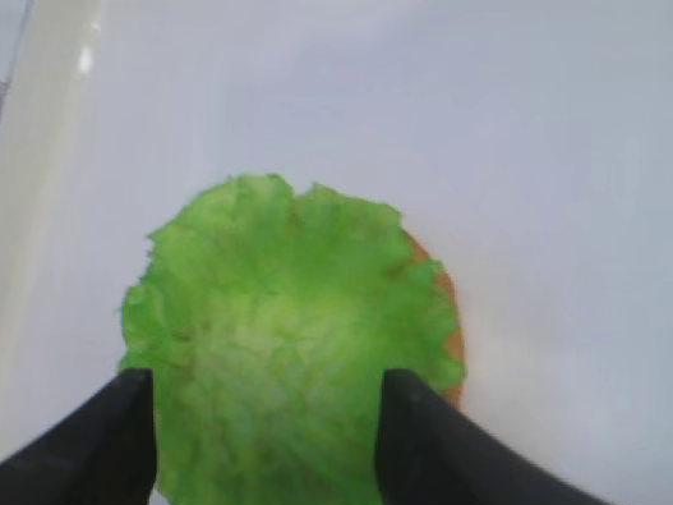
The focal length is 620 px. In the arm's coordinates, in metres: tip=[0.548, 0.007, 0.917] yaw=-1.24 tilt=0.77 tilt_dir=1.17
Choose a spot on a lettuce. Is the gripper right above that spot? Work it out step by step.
Lettuce: at (284, 371)
Spot straight below the gripper: (347, 404)
Offset right in the image: about -0.014 m
Offset up in the image: about 0.008 m
Image right, in the arm's axes = (cos(yaw), sin(yaw)) = (cos(-1.24), sin(-1.24)) = (0.325, -0.946)
Image up, in the arm's axes = (-sin(yaw), cos(yaw)) = (0.946, 0.325)
Move = offset right * image right + offset up * image up = -0.014 * (0.325, -0.946) + 0.008 * (0.946, 0.325) = (0.003, 0.016) m
Goal = tip + move = (0.548, 0.007) + (0.003, 0.016) = (0.551, 0.023) m
Length of the move = sqrt(0.003^2 + 0.016^2) = 0.016 m
Lined up (within 0.02 m)? 0.016 < 0.02, so yes
